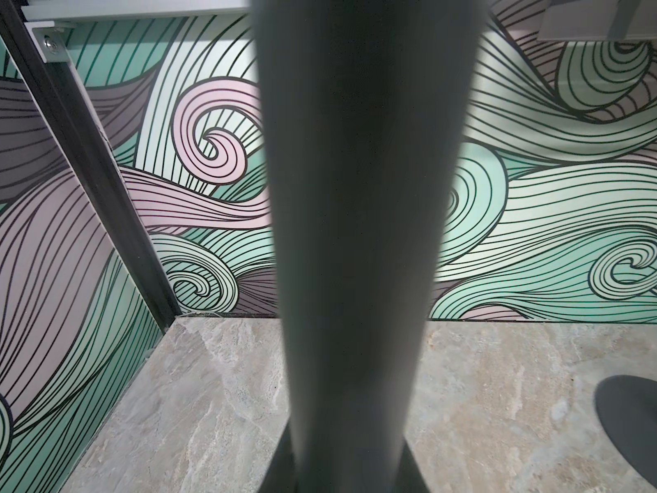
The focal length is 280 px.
Which has the lower depth value, the spot at (540, 405) or the spot at (366, 449)?
Answer: the spot at (366, 449)
Say whether the spot at (564, 373) sits closer to the lens than the spot at (647, 42) does.
Answer: no
Quick one: depth of the spot at (496, 101) in mm?
Answer: ~301 millimeters
